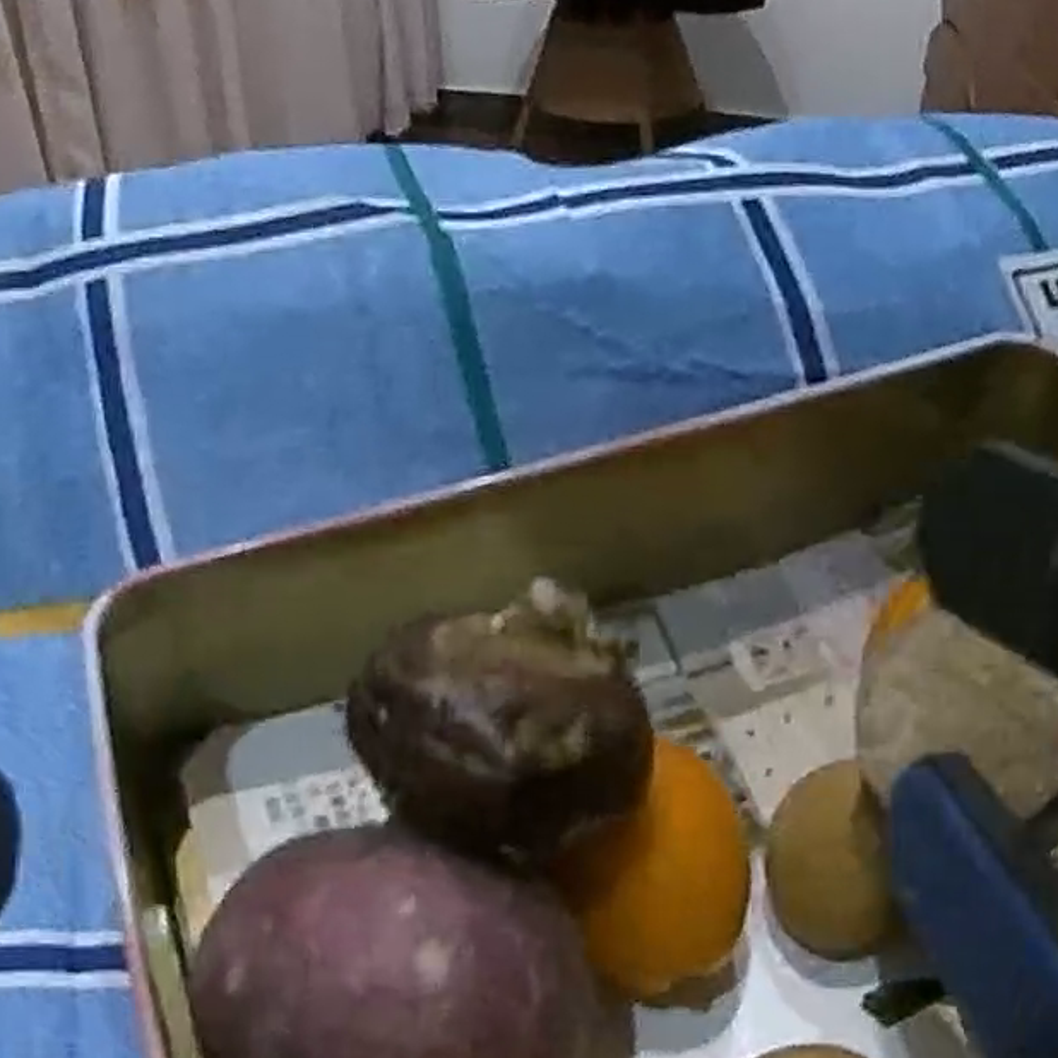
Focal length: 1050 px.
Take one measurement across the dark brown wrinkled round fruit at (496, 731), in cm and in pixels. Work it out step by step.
Real size ≈ 3.4 cm
Opposite edges: (389, 800), (620, 653)
Apparent size = √((620 − 389)² + (800 − 653)²) = 274 px
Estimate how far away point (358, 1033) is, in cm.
9.8
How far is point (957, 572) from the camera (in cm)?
9.9
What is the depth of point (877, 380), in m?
0.193
